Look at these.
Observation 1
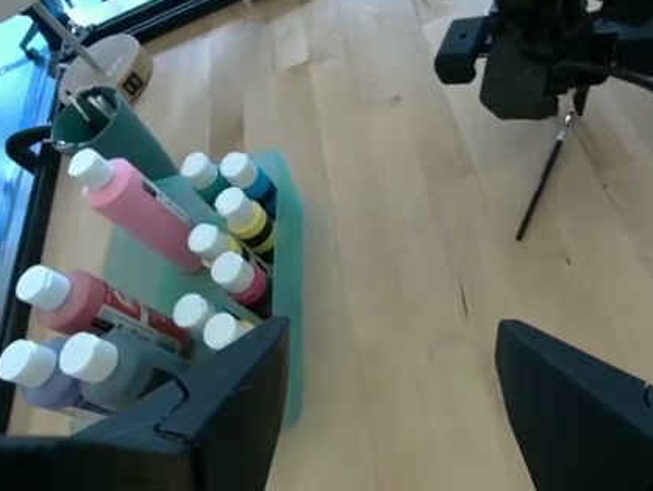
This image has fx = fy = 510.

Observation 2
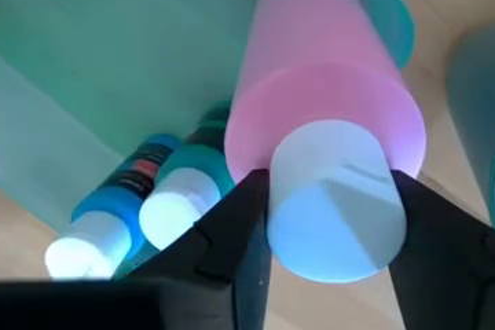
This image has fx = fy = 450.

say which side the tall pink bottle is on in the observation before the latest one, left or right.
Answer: Left
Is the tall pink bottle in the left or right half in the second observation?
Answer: Right
